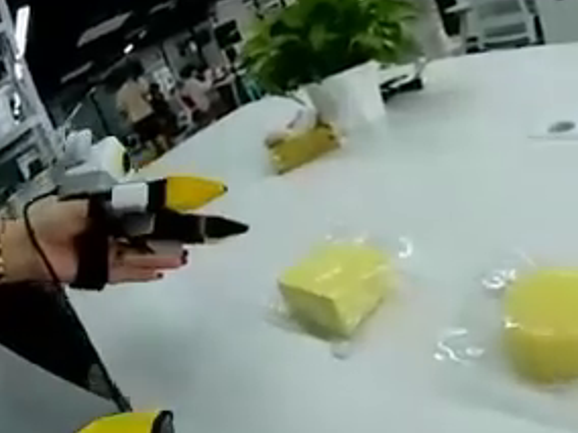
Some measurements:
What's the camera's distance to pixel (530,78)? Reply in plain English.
Along the camera's viewing axis, pixel (530,78) is 0.74 m out.
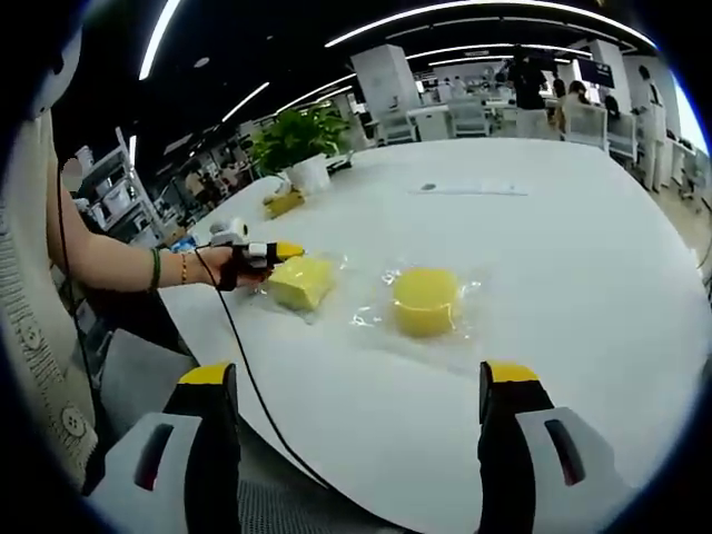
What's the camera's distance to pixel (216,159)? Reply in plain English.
Along the camera's viewing axis, pixel (216,159) is 4.66 m out.
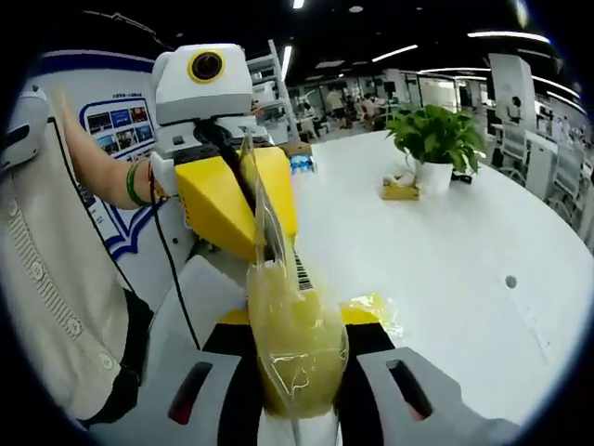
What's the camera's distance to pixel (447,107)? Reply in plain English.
Along the camera's viewing axis, pixel (447,107) is 3.75 m out.
